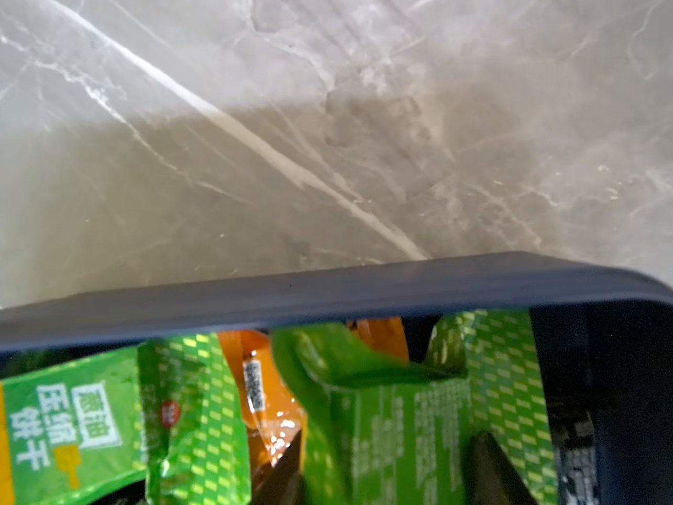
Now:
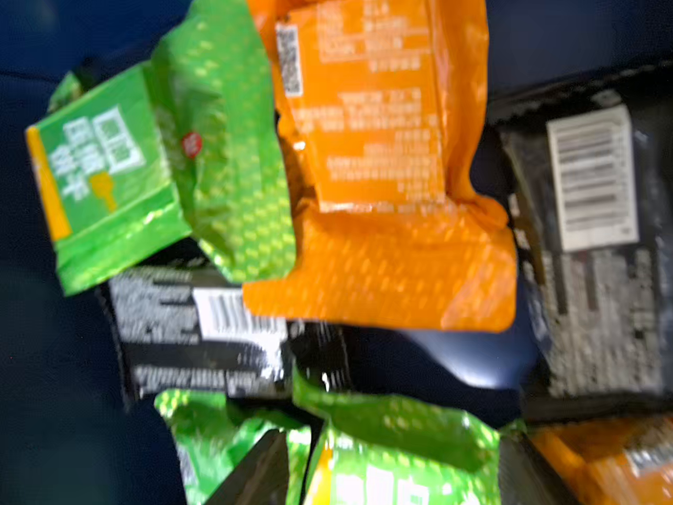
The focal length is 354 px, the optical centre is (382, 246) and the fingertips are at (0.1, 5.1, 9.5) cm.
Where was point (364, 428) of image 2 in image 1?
out of view
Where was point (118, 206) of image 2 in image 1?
[81, 485]
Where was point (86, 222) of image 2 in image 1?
[38, 496]
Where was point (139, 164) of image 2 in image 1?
[115, 443]
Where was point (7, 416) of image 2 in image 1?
out of view
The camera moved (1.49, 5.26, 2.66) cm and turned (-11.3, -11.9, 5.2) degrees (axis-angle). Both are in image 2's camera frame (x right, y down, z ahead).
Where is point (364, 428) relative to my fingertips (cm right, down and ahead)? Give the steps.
Match in image 1: out of view, so can't triangulate
Estimated depth: about 9.9 cm
Right of the camera: about -0.5 cm
Down from the camera: about 4.7 cm
From the fingertips = (right, down, depth) - fingertips = (-0.5, 4.7, 9.9) - (0.1, 5.1, 9.5) = (-0.6, -0.4, 0.4) cm
If I closed now, would that point be between the fingertips? yes
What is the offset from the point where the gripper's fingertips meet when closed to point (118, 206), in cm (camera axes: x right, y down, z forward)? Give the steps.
Match in image 1: (81, 485)
Lens distortion: small, but non-square pixels can throw off triangulation
Estimated depth: about 9.1 cm
Right of the camera = (x - centre x) * depth / focal length = (118 - 382) * 9.1 / 354 = -6.8 cm
Down from the camera = (y - centre y) * depth / focal length = (206 - 246) * 9.1 / 354 = -1.0 cm
From the fingertips = (right, down, depth) - fingertips = (-6.8, -1.0, 9.1) - (0.1, 5.1, 9.5) = (-6.9, -6.1, -0.4) cm
If I closed now, would that point be between the fingertips? no
